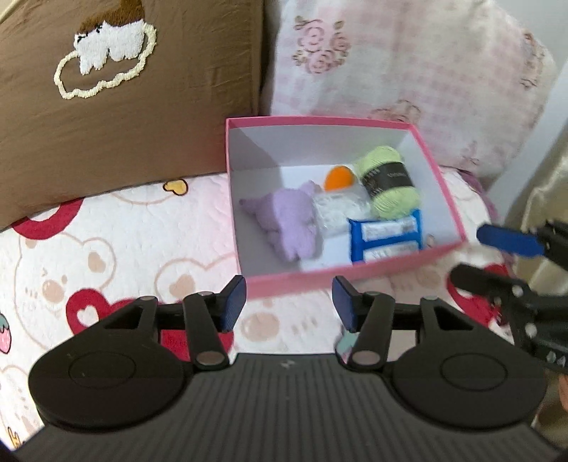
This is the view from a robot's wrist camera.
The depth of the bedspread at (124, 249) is 32.2 centimeters.
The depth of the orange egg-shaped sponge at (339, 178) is 38.9 centimeters.
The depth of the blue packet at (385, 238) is 34.8 centimeters.
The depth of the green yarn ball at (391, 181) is 35.9 centimeters.
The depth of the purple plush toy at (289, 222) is 34.0 centimeters.
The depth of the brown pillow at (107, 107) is 24.6 centimeters.
